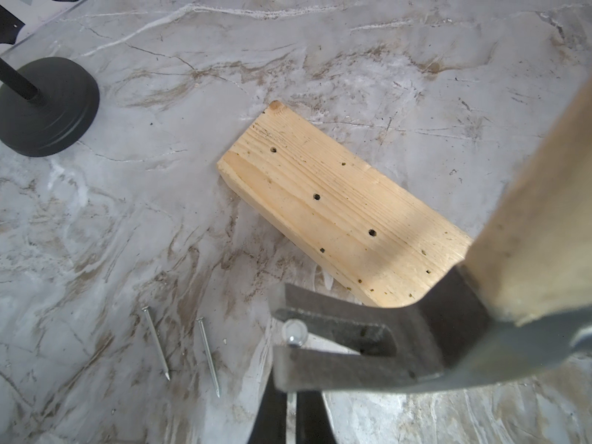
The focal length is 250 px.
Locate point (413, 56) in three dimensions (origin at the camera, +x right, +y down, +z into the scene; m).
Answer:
(0.122, -0.162, 0.276)

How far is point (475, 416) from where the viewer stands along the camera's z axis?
183 millimetres

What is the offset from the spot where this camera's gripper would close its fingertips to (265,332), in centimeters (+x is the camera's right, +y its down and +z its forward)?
(-2.0, 3.2, 10.8)

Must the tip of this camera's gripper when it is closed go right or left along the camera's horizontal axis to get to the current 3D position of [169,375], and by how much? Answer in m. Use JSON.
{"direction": "left", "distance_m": 0.098}

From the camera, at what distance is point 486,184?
0.768 feet

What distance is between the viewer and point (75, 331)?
20.4cm

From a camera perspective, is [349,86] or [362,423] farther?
[349,86]

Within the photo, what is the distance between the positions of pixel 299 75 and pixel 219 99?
0.293ft

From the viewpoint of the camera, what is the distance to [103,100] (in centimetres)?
27.2

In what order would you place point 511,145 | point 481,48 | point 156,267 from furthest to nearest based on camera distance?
point 481,48, point 511,145, point 156,267

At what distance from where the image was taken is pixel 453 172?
238 millimetres

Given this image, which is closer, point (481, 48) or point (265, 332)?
point (265, 332)

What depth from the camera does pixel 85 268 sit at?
0.219 metres

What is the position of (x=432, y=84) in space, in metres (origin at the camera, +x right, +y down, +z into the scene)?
(0.137, -0.129, 0.266)

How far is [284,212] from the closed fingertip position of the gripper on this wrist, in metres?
0.114

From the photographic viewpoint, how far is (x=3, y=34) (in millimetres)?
314

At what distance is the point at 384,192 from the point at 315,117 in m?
0.113

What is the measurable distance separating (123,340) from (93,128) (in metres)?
0.211

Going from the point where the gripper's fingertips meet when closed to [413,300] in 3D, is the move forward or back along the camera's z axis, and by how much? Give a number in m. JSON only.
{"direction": "forward", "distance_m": 0.077}

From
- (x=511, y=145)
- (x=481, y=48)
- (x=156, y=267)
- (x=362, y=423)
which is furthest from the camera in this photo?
(x=481, y=48)

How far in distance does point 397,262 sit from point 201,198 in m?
0.178

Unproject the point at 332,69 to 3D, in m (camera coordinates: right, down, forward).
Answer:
(0.037, -0.152, 0.274)

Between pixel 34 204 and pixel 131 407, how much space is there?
21.1 cm

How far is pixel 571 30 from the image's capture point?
280 millimetres

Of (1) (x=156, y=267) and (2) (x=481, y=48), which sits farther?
(2) (x=481, y=48)

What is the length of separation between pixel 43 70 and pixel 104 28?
8.6 cm

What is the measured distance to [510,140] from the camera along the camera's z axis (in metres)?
0.246
